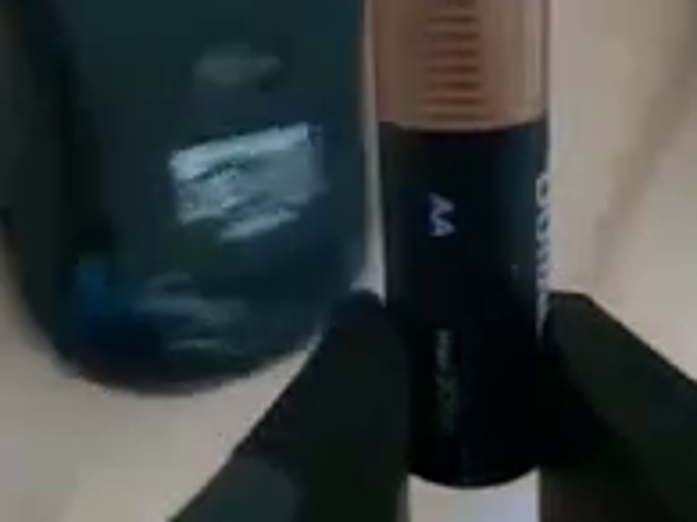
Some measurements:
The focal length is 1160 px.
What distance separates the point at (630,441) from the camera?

About 7.5 centimeters.

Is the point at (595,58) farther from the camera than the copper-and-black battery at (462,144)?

Yes.

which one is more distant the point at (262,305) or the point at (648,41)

The point at (648,41).

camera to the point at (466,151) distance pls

About 9.0 centimeters.

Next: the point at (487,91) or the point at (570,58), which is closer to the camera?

The point at (487,91).

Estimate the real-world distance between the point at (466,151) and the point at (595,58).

About 15.2 centimeters.

